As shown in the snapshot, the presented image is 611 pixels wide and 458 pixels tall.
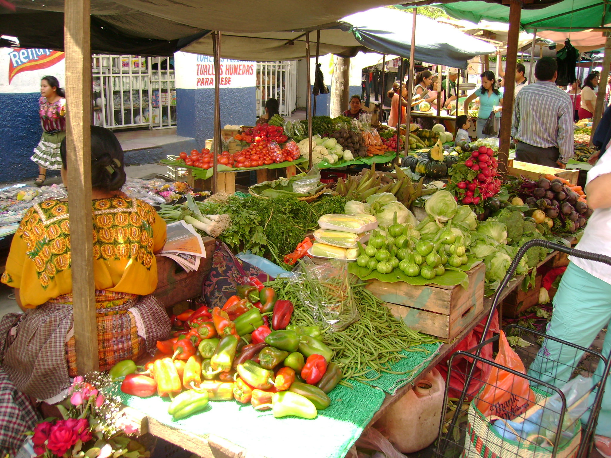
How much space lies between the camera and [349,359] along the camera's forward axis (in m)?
2.62

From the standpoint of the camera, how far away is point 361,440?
2.57m

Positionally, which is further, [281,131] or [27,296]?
[281,131]

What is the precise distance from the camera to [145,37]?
5.82m

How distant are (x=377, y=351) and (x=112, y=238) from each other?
1609 millimetres

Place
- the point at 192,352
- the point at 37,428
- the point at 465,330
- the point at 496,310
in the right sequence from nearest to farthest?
the point at 37,428 → the point at 192,352 → the point at 465,330 → the point at 496,310

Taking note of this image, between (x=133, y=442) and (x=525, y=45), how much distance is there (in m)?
17.1

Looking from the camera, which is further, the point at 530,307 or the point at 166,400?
the point at 530,307

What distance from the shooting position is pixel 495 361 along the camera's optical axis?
8.21ft

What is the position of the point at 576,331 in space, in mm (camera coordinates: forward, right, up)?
(2877, 1677, -633)

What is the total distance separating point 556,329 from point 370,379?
53.1 inches

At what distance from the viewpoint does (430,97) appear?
1773cm

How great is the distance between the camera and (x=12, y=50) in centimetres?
737

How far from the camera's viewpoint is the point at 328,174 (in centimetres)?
804

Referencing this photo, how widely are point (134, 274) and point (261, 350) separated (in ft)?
2.62

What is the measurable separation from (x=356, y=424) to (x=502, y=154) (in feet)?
14.5

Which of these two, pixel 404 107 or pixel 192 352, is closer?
pixel 192 352

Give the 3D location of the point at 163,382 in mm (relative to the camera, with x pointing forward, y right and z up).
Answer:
(2285, -699, -754)

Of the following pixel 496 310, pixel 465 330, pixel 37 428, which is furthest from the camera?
pixel 496 310

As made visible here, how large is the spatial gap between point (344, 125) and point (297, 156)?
1626 mm

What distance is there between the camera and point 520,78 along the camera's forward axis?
11.2 metres

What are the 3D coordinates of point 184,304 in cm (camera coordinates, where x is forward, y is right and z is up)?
(336, -88, -55)

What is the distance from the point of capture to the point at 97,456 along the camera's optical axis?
209 cm
